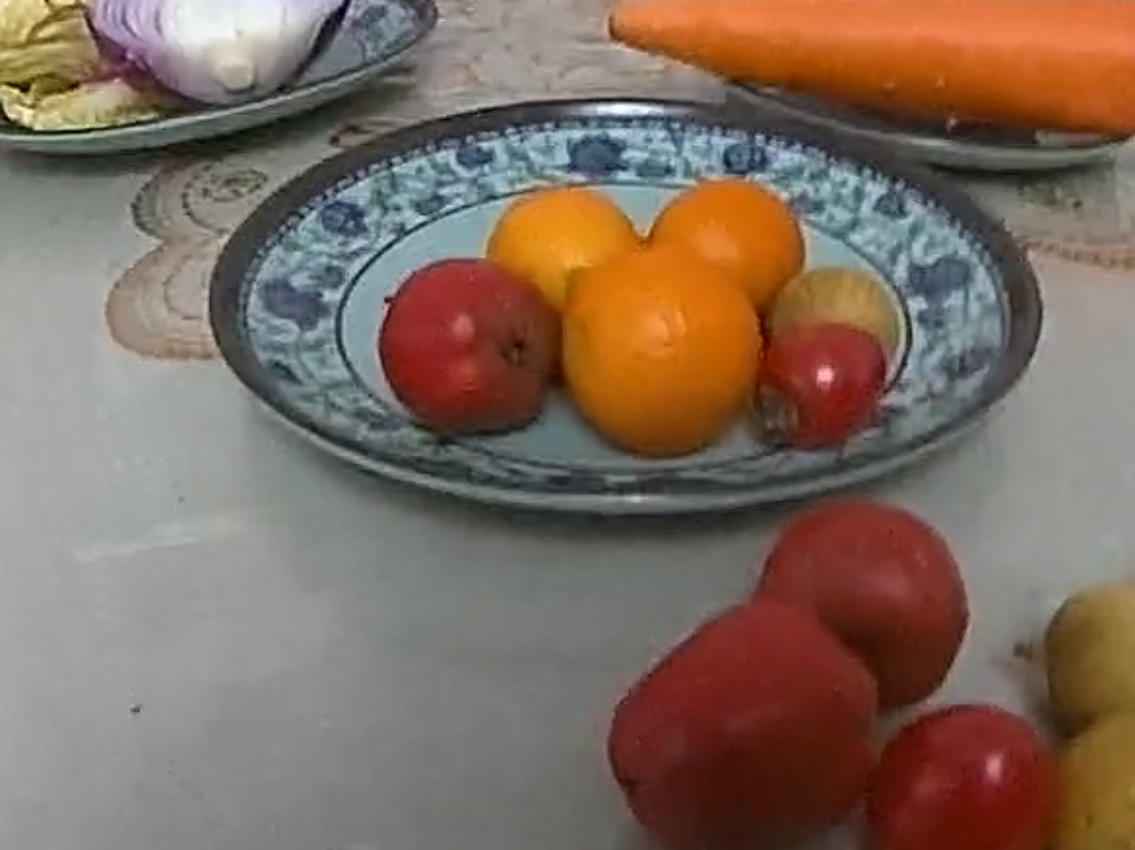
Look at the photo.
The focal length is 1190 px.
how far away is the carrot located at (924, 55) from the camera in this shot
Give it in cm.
The camera is 31.2cm from the carrot located at (924, 55).
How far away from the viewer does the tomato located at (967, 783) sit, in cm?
Maybe 14.5cm.
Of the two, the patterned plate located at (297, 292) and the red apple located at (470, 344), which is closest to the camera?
The nearer one is the red apple.
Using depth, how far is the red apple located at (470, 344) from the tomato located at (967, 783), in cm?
Roughly 11.2cm in a straight line.
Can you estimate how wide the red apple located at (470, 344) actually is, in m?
Around 0.032m, I'd say.
